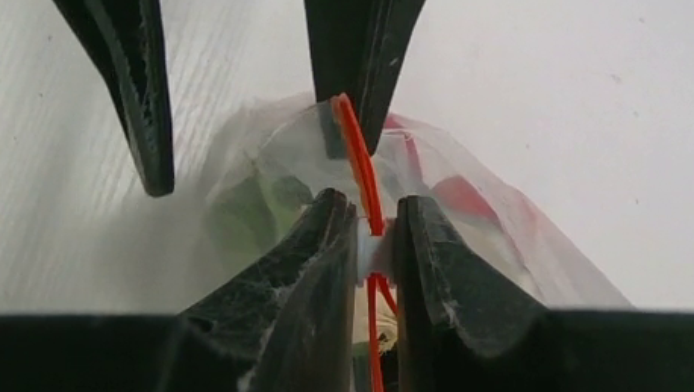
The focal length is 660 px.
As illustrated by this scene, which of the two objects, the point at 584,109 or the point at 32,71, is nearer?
the point at 32,71

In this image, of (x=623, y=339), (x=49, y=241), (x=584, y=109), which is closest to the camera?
(x=623, y=339)

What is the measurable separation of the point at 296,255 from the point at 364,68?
0.060 m

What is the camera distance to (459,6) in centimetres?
46.2

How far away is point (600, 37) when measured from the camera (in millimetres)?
534

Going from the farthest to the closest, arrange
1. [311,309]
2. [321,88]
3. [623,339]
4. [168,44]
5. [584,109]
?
1. [584,109]
2. [168,44]
3. [321,88]
4. [311,309]
5. [623,339]

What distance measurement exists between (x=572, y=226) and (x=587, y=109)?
0.098 meters

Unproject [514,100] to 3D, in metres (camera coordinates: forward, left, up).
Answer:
(0.478, -0.126, 0.072)

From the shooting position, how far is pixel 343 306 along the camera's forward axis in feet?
0.369

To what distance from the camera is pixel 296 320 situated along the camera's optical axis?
0.260 ft

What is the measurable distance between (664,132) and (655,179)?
0.156ft

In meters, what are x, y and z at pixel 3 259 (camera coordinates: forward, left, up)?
(0.311, 0.156, -0.028)

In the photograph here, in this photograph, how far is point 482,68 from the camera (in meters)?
0.466

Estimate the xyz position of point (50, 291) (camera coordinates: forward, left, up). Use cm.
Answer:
(32.0, 13.8, -4.4)

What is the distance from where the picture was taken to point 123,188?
0.338 meters

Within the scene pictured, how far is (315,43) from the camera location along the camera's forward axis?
16.8 cm

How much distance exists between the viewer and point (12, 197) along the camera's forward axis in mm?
315

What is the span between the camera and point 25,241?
1.036 ft

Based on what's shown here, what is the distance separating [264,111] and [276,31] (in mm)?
51

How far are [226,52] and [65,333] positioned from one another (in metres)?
0.354

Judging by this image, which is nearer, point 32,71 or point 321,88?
point 321,88
